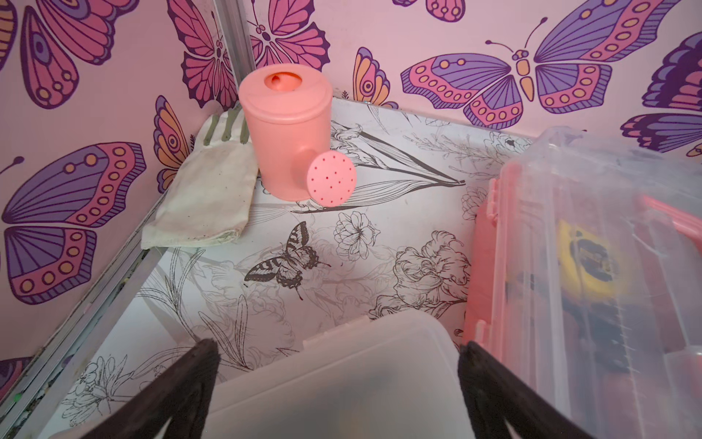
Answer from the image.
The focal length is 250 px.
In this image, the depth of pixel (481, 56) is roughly 14.9 inches.
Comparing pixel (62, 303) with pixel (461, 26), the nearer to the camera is pixel (62, 303).
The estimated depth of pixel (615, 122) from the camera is 15.6 inches.
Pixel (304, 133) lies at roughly 9.6 inches from the camera.
